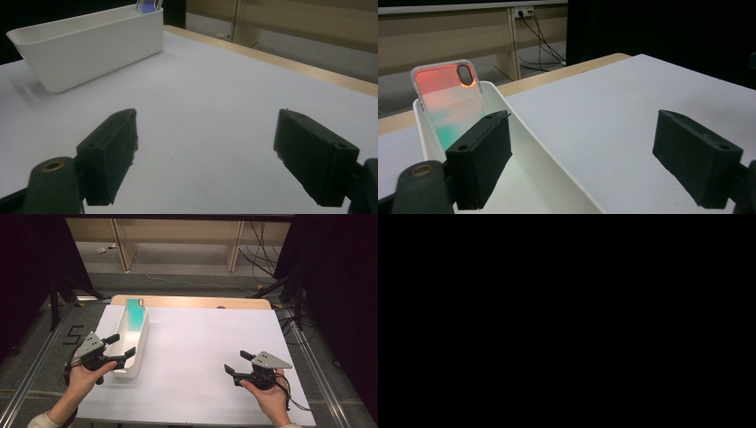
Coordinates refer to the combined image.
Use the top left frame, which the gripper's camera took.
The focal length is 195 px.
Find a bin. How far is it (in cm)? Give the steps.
Location: (90, 45)
Opposite edges: (27, 62), (162, 34)
Apparent span = √((162 − 27)² + (62 − 34)²) = 138 px
True span ≈ 25.3 cm
Depth = focal length × true span ÷ apparent span = 195 × 25.3 ÷ 138 = 35.8 cm
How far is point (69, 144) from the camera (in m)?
0.254
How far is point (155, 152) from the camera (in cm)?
24.2
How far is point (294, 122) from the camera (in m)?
0.084
